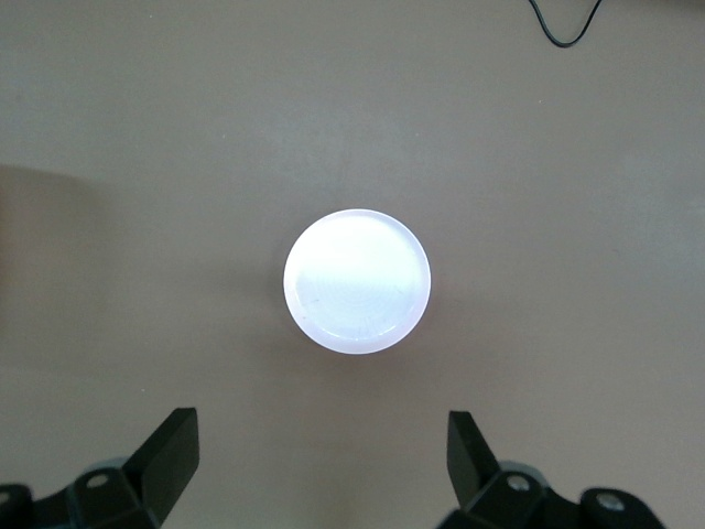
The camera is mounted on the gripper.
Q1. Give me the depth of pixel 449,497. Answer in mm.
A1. 597 millimeters

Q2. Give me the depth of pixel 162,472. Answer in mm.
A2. 122 millimeters

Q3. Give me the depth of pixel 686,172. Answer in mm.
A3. 546 millimeters

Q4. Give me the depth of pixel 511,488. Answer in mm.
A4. 102 millimeters

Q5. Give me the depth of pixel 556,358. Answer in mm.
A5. 575 millimeters

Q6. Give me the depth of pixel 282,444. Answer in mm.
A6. 582 millimeters

